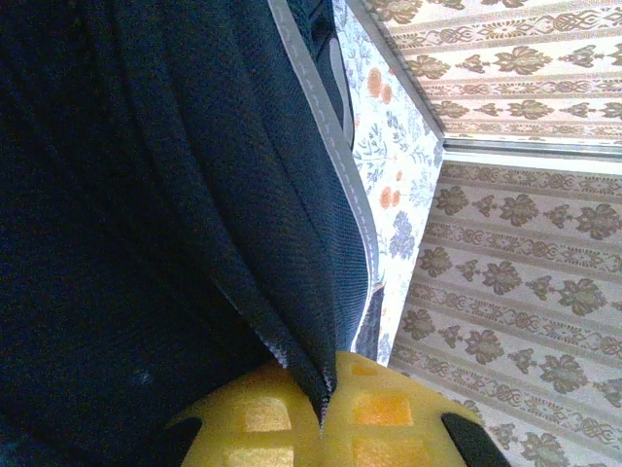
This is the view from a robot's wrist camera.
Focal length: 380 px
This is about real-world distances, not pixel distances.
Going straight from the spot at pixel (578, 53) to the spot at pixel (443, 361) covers 580 millimetres.
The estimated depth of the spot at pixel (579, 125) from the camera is 640 millimetres.
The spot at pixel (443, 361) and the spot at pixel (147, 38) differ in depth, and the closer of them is the spot at pixel (147, 38).
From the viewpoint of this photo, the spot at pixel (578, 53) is 481 millimetres away.
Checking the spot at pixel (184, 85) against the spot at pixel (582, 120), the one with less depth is the spot at pixel (184, 85).
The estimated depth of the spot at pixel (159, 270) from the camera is 85 millimetres.
